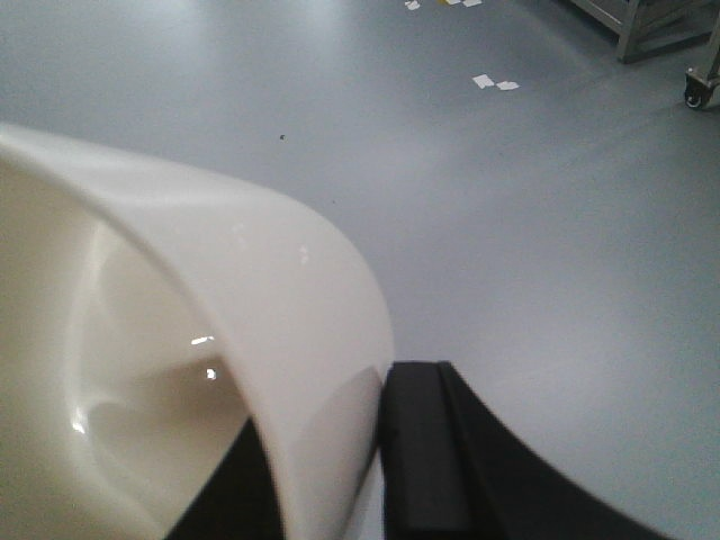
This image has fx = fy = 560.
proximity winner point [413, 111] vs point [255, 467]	point [255, 467]
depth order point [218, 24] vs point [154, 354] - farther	point [218, 24]
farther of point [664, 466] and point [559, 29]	point [559, 29]
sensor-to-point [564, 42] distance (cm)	185
